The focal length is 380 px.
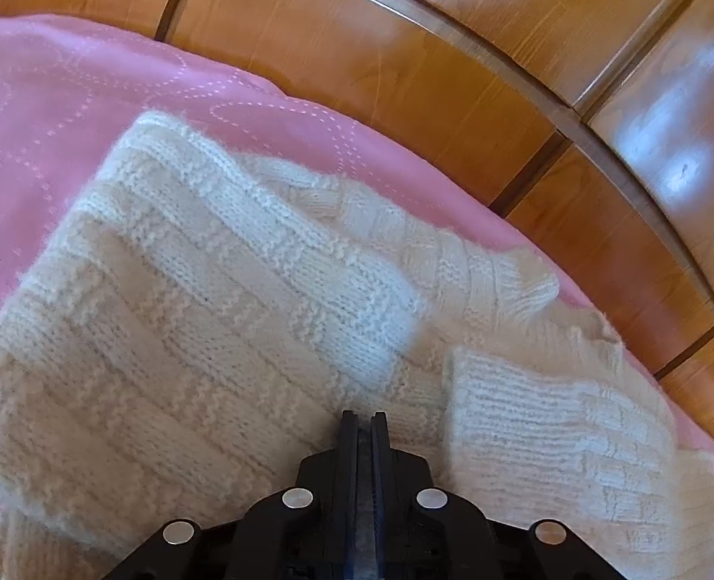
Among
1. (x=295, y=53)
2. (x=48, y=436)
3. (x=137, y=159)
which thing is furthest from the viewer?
(x=295, y=53)

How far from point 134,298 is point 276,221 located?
5.9 centimetres

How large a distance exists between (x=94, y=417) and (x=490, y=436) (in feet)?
0.412

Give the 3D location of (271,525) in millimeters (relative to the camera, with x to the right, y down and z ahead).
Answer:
(-18, 47, 65)

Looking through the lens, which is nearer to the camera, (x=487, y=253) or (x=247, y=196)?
(x=247, y=196)

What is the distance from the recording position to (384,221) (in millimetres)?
192

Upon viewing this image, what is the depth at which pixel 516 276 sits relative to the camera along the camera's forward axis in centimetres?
22.9

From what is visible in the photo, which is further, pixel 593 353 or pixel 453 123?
pixel 453 123

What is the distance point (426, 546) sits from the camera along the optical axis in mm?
65

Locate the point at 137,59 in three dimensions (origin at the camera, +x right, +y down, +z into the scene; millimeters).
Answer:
(-185, -202, 239)

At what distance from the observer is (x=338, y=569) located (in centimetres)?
6.0

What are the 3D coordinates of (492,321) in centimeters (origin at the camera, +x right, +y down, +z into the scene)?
(7.2, 1.6, 19.3)

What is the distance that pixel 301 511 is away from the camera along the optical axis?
0.228 ft

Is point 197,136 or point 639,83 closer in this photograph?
point 197,136

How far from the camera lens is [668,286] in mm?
363

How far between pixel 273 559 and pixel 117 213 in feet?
0.347

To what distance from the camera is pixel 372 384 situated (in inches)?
5.02

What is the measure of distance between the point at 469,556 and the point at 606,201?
1.288 feet

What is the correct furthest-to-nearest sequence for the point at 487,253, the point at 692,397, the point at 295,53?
the point at 692,397, the point at 295,53, the point at 487,253

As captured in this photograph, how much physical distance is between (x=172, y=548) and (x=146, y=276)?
0.075 metres

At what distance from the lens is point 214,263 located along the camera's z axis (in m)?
0.116

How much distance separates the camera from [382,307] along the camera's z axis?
14.1 centimetres

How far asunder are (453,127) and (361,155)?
0.107 meters
